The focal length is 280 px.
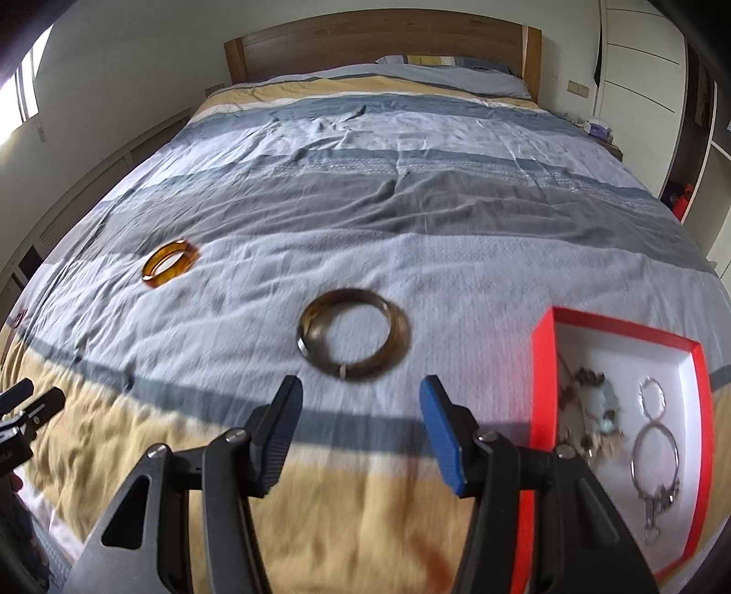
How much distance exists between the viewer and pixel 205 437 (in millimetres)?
155

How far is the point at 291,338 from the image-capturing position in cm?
20.3

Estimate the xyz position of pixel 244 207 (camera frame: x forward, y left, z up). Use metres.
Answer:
(0.334, 0.156, 0.133)

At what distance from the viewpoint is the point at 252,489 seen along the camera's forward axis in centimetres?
6.1

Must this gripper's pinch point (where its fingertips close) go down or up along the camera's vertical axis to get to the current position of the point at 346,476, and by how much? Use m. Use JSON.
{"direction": "down", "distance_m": 0.059}

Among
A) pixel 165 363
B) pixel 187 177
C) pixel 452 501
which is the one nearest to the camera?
pixel 452 501

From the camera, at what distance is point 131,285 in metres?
0.265

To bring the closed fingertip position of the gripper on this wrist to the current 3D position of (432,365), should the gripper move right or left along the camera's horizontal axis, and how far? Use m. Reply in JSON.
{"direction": "right", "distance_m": 0.046}

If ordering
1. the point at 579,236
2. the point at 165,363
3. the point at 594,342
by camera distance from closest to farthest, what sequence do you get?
the point at 594,342 → the point at 165,363 → the point at 579,236

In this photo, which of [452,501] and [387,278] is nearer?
[452,501]

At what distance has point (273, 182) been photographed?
1.223ft

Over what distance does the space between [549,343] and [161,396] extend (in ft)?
0.922

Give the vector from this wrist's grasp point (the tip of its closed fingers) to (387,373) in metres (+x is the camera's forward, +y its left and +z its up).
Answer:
(0.051, -0.016, -0.007)

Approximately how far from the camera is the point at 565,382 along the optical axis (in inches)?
6.11

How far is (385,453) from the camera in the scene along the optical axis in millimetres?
147

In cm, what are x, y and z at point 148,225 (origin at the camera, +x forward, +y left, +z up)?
(35.4, 35.6, 13.8)

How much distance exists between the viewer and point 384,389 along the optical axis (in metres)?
0.174

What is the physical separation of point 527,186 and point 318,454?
16.39 inches

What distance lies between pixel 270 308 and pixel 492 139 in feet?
1.846

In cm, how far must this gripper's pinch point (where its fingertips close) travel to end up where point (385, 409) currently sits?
4.6

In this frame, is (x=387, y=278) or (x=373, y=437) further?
(x=387, y=278)

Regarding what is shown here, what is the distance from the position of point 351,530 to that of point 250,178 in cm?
46.7

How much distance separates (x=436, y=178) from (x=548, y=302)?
0.758 feet

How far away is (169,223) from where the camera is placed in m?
0.344

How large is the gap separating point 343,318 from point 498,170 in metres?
0.353

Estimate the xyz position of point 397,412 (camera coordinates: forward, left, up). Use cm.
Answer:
(16.3, -2.2, -6.4)

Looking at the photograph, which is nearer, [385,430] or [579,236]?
[385,430]
